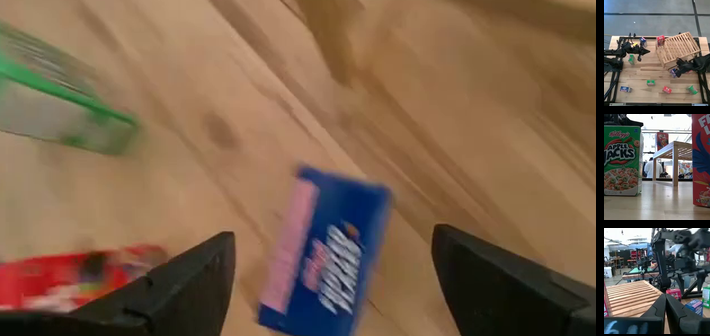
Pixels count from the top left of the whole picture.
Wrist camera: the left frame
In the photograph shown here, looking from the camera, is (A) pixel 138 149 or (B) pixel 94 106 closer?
(B) pixel 94 106

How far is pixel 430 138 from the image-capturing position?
0.26 meters

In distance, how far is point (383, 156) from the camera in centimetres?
26.8

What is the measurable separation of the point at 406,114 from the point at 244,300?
0.19 metres

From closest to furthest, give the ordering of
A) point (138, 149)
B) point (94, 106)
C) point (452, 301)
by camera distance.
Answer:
point (452, 301)
point (94, 106)
point (138, 149)

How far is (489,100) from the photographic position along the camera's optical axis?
0.837ft

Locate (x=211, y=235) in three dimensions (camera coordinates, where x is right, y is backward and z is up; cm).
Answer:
(-6.9, -29.2, -5.4)

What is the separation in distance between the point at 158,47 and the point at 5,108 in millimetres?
134

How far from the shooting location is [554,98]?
0.24 m

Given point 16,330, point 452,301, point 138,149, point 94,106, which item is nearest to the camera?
point 16,330

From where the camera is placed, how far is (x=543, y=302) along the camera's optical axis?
62mm

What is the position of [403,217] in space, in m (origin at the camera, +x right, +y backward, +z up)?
(0.075, -0.259, -0.035)

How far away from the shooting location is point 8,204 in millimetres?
343

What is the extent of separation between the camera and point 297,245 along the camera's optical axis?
0.590 feet

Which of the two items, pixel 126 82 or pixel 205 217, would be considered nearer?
pixel 205 217

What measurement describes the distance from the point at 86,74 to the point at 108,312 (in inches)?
13.56

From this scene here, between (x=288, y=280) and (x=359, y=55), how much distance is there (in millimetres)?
182

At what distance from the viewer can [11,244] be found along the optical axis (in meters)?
0.34

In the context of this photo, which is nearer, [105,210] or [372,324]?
[372,324]

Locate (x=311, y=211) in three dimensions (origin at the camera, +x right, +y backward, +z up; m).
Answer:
(0.007, -0.181, -0.022)

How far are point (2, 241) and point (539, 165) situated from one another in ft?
1.49

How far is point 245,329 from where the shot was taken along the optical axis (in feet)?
0.90

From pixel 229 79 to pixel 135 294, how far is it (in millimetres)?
260
